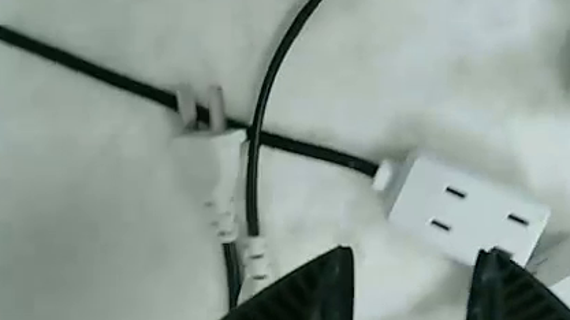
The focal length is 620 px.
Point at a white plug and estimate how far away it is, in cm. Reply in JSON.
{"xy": [461, 212], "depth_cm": 20.1}
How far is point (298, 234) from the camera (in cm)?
22.1
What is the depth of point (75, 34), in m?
0.205
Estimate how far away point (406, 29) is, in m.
0.206
